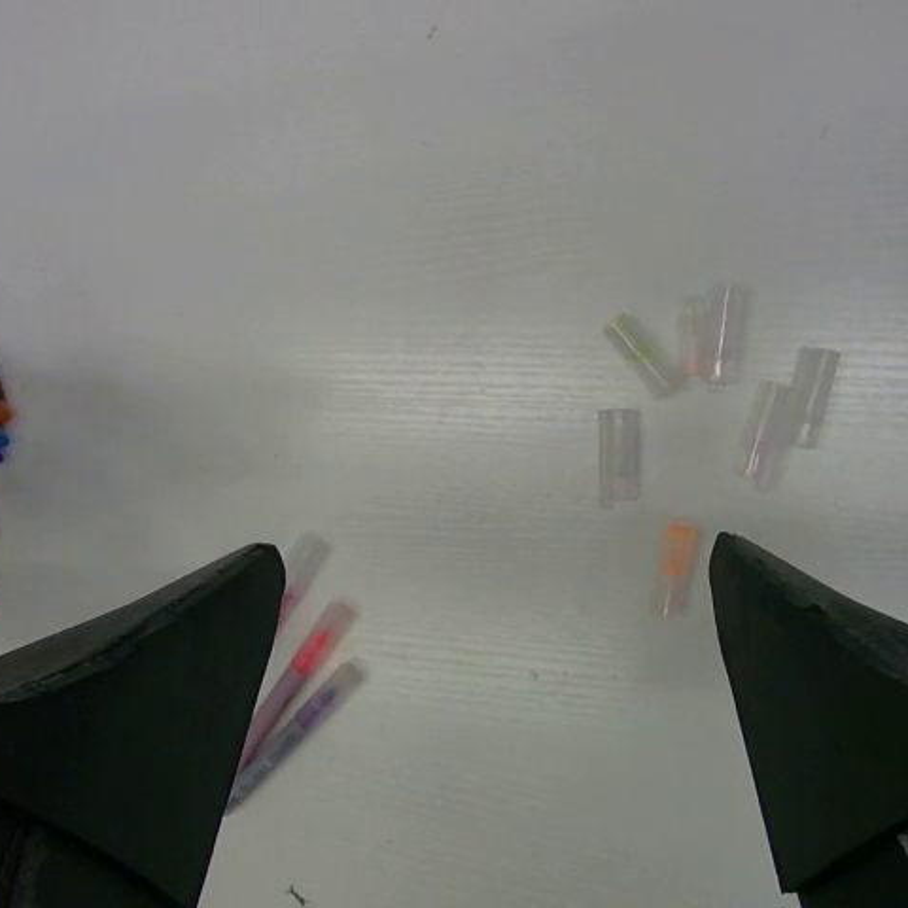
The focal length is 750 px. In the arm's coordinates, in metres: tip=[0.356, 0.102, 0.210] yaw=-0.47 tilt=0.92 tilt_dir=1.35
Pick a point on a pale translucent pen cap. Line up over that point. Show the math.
Pale translucent pen cap: pixel (619, 424)
Spot straight below the gripper: (641, 506)
Offset right in the image ~ -0.008 m
Offset up in the image ~ 0.036 m
Image right, in the arm's axes = (cos(yaw), sin(yaw)) = (cos(-0.47), sin(-0.47)) = (0.892, -0.453)
Image up, in the arm's axes = (-sin(yaw), cos(yaw)) = (0.453, 0.892)
Move = offset right * image right + offset up * image up = -0.008 * (0.892, -0.453) + 0.036 * (0.453, 0.892) = (0.009, 0.036) m
New position = tip + move = (0.356, 0.102) + (0.009, 0.036) = (0.365, 0.138) m
Length of the move = sqrt(0.009**2 + 0.036**2) = 0.037 m
Lined up before moving (within 0.02 m)? 0.037 >= 0.02, so no
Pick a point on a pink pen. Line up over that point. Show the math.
Pink pen: pixel (337, 615)
Spot straight below the gripper: (641, 506)
Offset right in the image ~ -0.152 m
Offset up in the image ~ -0.055 m
Image right, in the arm's axes = (cos(yaw), sin(yaw)) = (cos(-0.47), sin(-0.47)) = (0.892, -0.453)
Image up, in the arm's axes = (-sin(yaw), cos(yaw)) = (0.453, 0.892)
Move = offset right * image right + offset up * image up = -0.152 * (0.892, -0.453) + (-0.055) * (0.453, 0.892) = (-0.160, 0.020) m
New position = tip + move = (0.356, 0.102) + (-0.160, 0.020) = (0.196, 0.122) m
Length of the move = sqrt((-0.160)**2 + 0.020**2) = 0.161 m
Lined up before moving (within 0.02 m)? 0.161 >= 0.02, so no
